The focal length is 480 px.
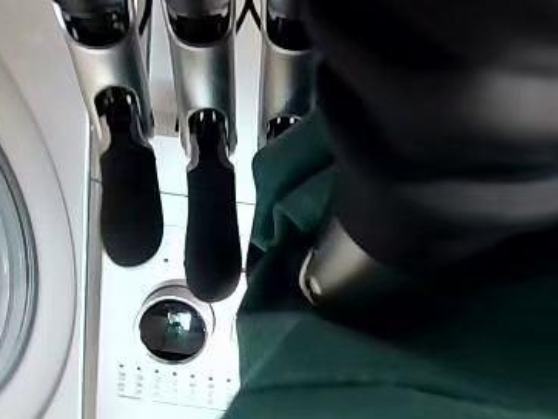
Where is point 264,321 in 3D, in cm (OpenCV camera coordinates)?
(-0.3, 2.4, 10.0)

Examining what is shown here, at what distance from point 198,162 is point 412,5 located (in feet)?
0.36

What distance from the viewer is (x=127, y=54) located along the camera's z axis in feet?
0.43

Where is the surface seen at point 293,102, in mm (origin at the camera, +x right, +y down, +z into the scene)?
(4, -30, 142)

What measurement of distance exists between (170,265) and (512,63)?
0.28 metres

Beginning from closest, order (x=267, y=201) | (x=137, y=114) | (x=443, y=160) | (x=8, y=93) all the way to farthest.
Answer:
1. (x=443, y=160)
2. (x=267, y=201)
3. (x=137, y=114)
4. (x=8, y=93)

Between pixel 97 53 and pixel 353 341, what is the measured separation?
0.10 m

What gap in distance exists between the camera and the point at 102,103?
13.9cm

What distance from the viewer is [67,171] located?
1.042 feet

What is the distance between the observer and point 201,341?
329 millimetres

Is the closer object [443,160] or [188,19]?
[443,160]

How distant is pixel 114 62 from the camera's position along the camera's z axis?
0.13 meters

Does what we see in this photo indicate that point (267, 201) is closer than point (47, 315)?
Yes

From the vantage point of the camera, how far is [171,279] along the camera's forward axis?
318 millimetres

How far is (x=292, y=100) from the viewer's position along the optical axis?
0.14 m

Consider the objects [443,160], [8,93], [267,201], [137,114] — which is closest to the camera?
[443,160]

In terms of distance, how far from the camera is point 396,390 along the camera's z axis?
0.250 feet

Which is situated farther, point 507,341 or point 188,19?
point 188,19

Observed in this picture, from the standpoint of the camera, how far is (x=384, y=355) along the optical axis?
0.08 metres

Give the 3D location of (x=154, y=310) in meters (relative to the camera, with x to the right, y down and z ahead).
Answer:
(-0.085, 0.069, 0.323)

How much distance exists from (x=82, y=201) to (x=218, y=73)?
0.683ft
